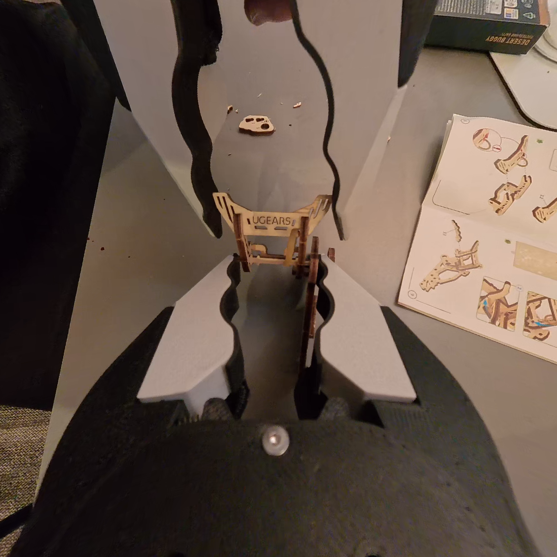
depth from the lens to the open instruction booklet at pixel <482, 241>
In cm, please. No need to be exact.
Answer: Maybe 18 cm.
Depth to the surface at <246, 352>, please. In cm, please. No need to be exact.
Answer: Roughly 16 cm from the viewpoint.
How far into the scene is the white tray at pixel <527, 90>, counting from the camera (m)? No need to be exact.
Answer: About 0.22 m from the camera.
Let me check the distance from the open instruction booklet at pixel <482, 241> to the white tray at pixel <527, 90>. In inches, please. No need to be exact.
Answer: Somewhere around 7 in.
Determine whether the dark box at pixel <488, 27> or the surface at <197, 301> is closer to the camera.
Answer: Looks like the surface at <197, 301>.
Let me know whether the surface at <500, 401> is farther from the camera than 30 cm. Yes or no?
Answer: No.
